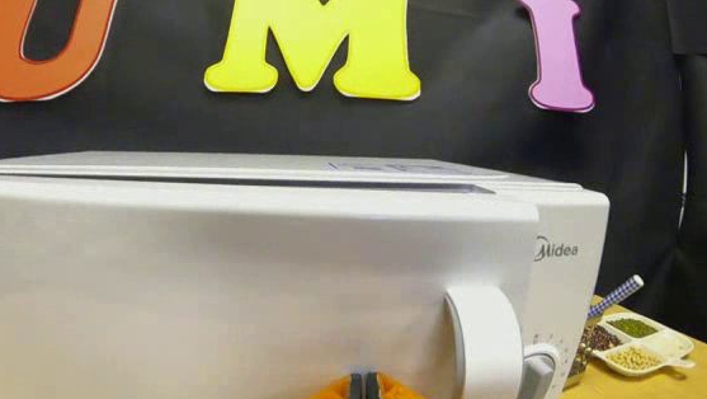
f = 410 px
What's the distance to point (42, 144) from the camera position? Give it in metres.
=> Approximately 0.487 m.
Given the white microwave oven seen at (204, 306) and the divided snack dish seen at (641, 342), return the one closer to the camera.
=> The nearer one is the white microwave oven.
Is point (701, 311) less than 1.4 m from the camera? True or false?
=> True.
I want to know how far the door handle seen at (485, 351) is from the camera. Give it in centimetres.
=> Somewhere near 11.7 cm.
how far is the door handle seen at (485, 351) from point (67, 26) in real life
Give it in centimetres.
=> ~72.0 cm
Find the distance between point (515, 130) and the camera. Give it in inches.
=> The camera is 25.2 in from point (515, 130).
